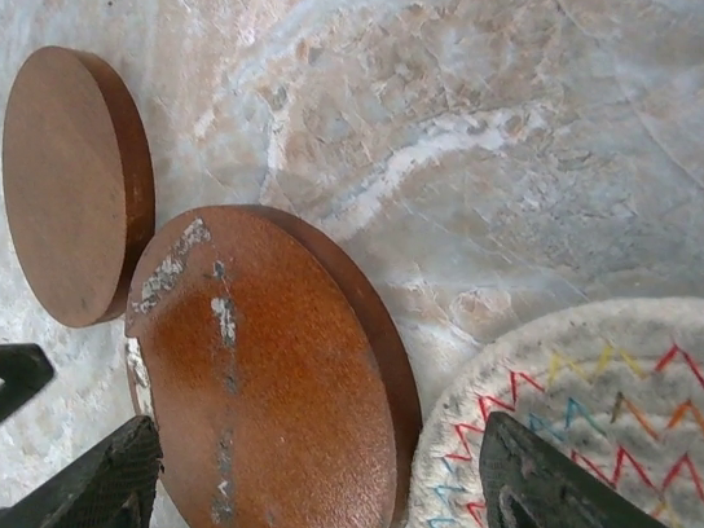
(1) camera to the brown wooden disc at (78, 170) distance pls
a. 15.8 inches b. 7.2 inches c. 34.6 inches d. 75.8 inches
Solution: b
